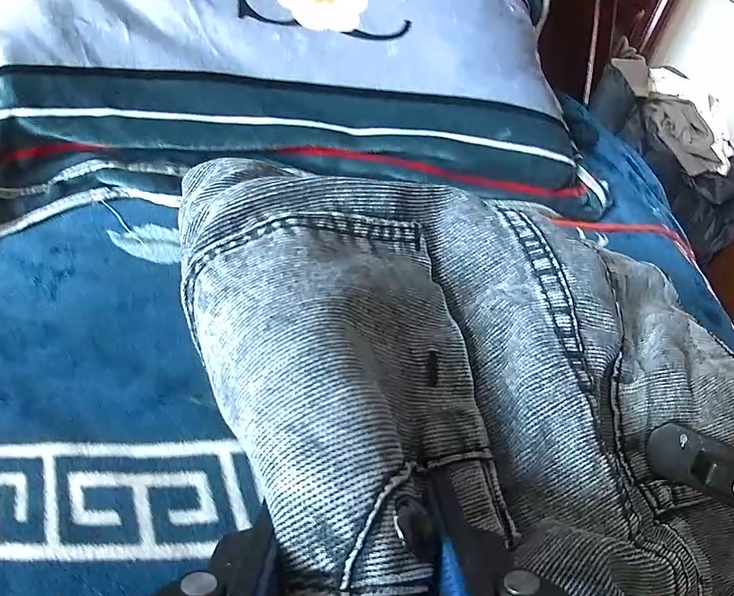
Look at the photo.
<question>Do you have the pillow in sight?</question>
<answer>yes</answer>
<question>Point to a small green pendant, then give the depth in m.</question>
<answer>I don't see a small green pendant.</answer>
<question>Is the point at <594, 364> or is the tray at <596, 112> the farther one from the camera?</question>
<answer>I don't see any tray in this image.</answer>
